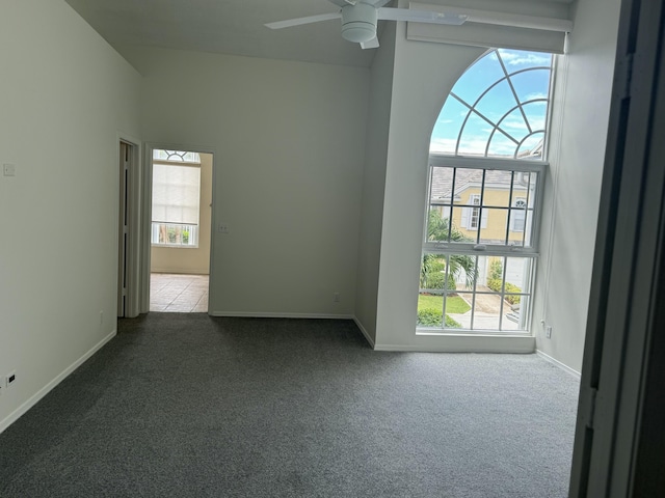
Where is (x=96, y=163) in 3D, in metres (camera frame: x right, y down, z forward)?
(-2.15, -0.78, 3.92)

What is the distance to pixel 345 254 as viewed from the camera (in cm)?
570

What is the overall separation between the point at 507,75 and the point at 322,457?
4.07 m

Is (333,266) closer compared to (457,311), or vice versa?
(457,311)

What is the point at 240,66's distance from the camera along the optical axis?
532 cm

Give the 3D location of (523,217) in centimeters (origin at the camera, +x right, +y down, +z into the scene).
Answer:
(208, -35, 470)

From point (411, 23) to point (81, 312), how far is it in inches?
158

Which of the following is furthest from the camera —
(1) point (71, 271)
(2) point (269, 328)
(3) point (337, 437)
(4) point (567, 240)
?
(2) point (269, 328)

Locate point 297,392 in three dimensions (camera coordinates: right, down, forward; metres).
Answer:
(-0.27, 1.13, 3.38)

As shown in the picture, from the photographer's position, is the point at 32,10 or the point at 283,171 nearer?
the point at 32,10

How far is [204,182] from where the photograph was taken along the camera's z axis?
8.84m

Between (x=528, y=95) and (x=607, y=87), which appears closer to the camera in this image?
(x=607, y=87)

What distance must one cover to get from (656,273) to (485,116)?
413 centimetres

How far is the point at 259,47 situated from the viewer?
5.16m

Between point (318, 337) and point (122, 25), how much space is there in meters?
4.15

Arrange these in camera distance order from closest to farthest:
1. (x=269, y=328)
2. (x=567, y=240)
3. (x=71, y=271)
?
(x=71, y=271)
(x=567, y=240)
(x=269, y=328)

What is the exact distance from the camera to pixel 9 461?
231cm

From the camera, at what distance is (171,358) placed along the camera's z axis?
3.97 m

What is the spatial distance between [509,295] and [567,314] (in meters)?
0.68

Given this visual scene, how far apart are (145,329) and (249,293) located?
51.9 inches

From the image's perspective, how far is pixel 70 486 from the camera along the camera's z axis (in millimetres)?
2137

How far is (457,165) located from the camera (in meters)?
4.53

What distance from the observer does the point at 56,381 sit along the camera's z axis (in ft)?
10.8
